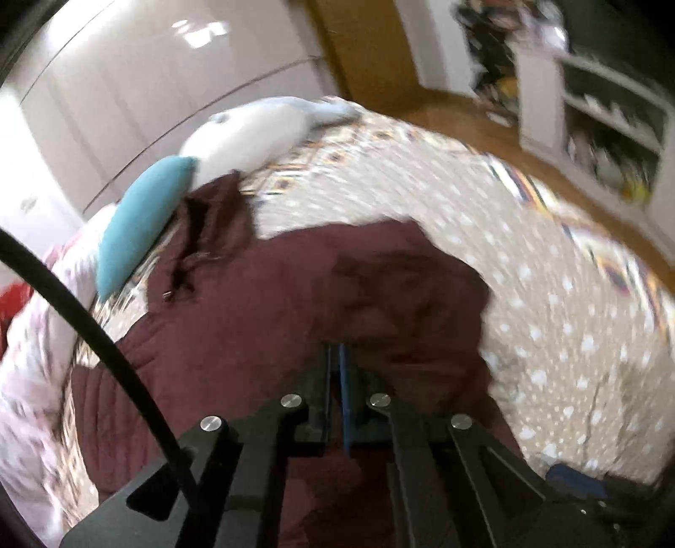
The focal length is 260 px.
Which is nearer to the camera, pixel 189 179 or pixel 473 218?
pixel 473 218

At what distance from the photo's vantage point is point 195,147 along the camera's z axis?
51.9 centimetres

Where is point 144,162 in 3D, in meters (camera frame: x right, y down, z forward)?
(-1.367, -0.853, 1.335)

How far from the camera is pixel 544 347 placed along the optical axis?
0.505 ft

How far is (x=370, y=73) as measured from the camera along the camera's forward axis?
1.944 metres

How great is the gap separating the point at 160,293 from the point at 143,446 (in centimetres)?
21.0

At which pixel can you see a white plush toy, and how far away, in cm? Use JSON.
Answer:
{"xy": [253, 135], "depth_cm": 52.4}

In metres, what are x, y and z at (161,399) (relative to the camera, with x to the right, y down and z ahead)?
(-0.189, 0.127, 0.213)

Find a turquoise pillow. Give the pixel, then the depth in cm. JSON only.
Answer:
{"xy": [139, 228], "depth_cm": 49.0}

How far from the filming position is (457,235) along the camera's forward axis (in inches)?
10.06

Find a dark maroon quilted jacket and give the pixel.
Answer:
(236, 321)

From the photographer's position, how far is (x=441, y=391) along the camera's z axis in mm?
124

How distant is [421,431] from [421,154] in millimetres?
435

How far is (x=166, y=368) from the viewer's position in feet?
0.773

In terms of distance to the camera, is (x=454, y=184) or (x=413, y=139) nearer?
(x=454, y=184)

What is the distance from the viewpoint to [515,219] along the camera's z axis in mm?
243

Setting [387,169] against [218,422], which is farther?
[387,169]

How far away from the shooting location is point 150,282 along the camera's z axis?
1.081 feet

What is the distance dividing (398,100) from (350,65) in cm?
66.5

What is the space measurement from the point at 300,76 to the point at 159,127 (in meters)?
1.033
